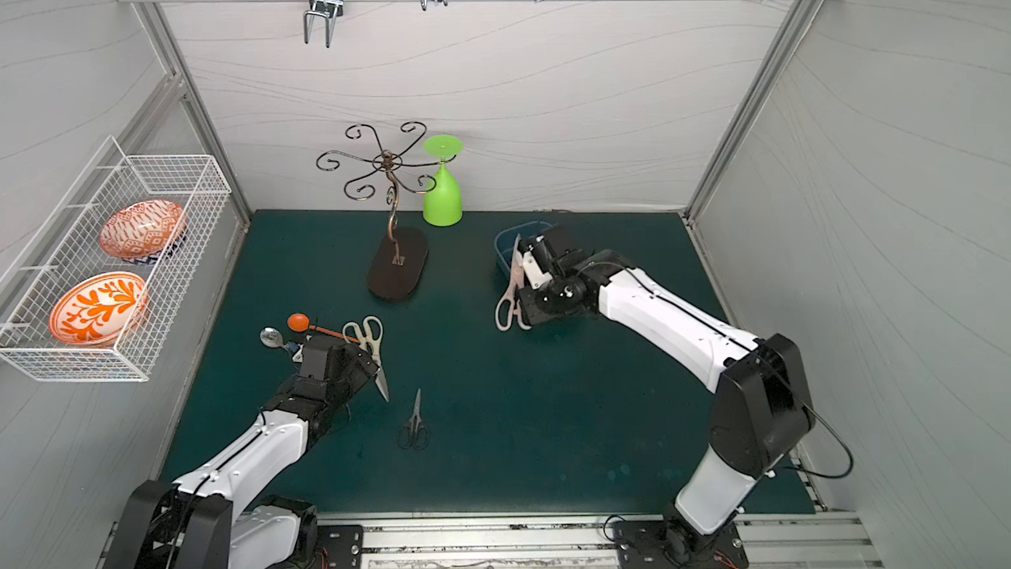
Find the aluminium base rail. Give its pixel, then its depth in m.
(398, 549), 0.765 m
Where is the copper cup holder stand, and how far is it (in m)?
(397, 270), 1.108 m
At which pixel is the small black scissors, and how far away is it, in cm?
(412, 432), 87.2 cm
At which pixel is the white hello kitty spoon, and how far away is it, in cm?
(271, 337), 98.8 cm
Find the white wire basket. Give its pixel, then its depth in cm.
(111, 266), 71.9 cm
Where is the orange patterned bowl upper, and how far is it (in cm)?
(137, 231), 73.6 cm
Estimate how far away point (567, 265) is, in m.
0.688
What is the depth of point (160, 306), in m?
0.631
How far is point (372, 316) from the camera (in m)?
1.025
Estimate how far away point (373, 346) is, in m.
0.980
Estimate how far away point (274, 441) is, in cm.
55.8
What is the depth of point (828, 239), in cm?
83.3
